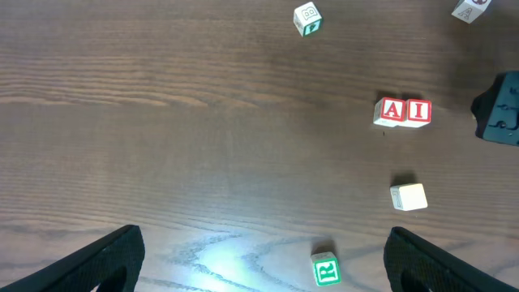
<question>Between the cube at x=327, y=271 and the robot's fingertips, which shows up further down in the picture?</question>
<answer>In the picture, the cube at x=327, y=271 appears further down.</answer>
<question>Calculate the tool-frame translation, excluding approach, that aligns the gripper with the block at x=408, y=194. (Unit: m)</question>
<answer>You'd move 0.184 meters to the right and 0.126 meters down.</answer>
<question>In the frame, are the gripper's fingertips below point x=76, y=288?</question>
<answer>No.</answer>
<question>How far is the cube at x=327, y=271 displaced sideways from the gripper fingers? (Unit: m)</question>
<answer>My estimate is 0.080 meters to the right.</answer>
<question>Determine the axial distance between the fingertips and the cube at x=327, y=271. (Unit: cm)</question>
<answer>Close to 14.7 centimeters.</answer>
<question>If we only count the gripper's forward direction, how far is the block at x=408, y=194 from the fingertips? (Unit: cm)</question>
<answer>Approx. 19.8 centimeters.</answer>
